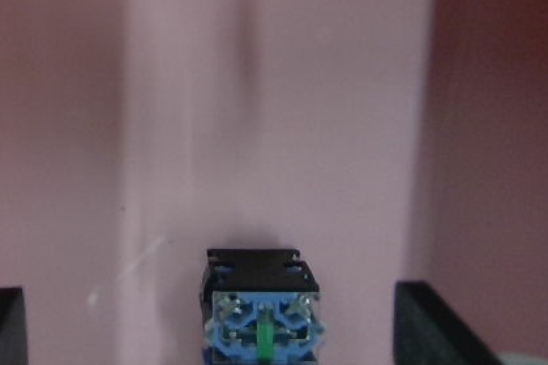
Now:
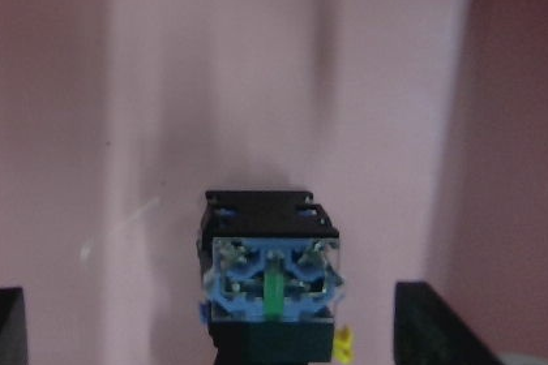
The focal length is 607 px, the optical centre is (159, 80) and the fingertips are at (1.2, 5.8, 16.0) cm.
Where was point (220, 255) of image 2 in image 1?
[219, 306]
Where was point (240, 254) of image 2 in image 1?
[236, 306]
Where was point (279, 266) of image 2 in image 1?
[269, 316]
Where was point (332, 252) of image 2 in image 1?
[314, 303]
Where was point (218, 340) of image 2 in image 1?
out of view
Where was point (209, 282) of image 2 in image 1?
[209, 330]
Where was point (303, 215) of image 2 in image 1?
[290, 272]
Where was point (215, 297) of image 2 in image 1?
[215, 343]
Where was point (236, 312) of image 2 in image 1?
[233, 356]
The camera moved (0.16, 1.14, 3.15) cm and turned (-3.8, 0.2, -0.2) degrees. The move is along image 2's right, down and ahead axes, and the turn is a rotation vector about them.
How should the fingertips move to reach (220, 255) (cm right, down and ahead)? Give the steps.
Match in image 1: (219, 306)
Lens distortion: small
Without the rotation = (219, 306) rotated by (3.8, -0.2, 0.2) degrees = (215, 261)
Parallax in y = 261 - 255 = 6 px, too small to triangulate
Estimated depth ≈ 15.6 cm
Right of the camera = (x - centre x) · depth / focal length = (220 - 159) · 15.6 / 607 = 1.6 cm
Down from the camera = (y - centre y) · depth / focal length = (255 - 80) · 15.6 / 607 = 4.5 cm
From the fingertips = (right, down, depth) - fingertips = (1.6, 4.5, 15.6) - (1.2, 5.8, 16.0) = (0.4, -1.3, -0.4) cm
Between the fingers? maybe
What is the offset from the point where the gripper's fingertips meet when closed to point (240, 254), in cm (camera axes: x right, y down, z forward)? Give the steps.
Match in image 1: (236, 306)
Lens distortion: small
Without the rotation = (236, 306) rotated by (3.8, -0.2, 0.2) degrees = (231, 261)
Parallax in x = 231 - 240 = -9 px, too small to triangulate
Estimated depth ≈ 15.5 cm
Right of the camera = (x - centre x) · depth / focal length = (240 - 159) · 15.5 / 607 = 2.1 cm
Down from the camera = (y - centre y) · depth / focal length = (254 - 80) · 15.5 / 607 = 4.4 cm
From the fingertips = (right, down, depth) - fingertips = (2.1, 4.4, 15.5) - (1.2, 5.8, 16.0) = (0.9, -1.4, -0.5) cm
Between the fingers? maybe
